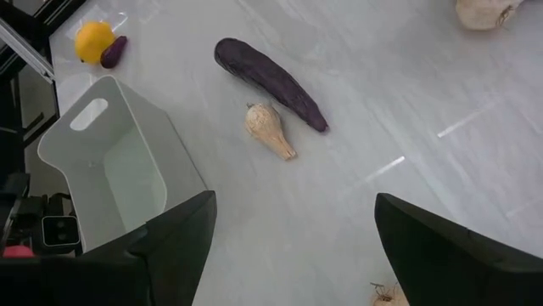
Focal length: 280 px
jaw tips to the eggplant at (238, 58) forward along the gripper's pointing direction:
22.4 centimetres.
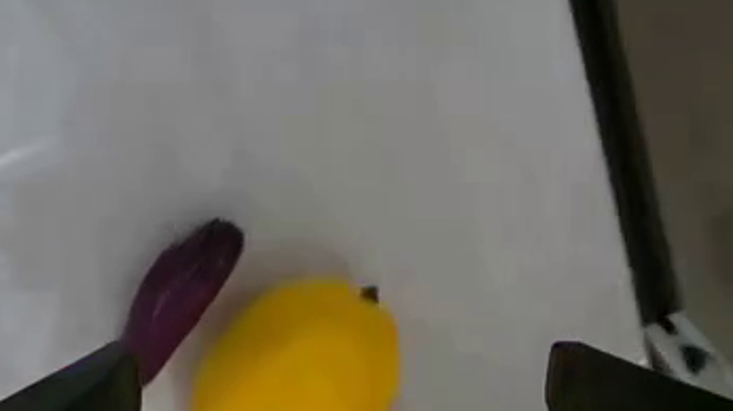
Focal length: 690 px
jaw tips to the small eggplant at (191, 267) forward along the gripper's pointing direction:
7.6 centimetres.
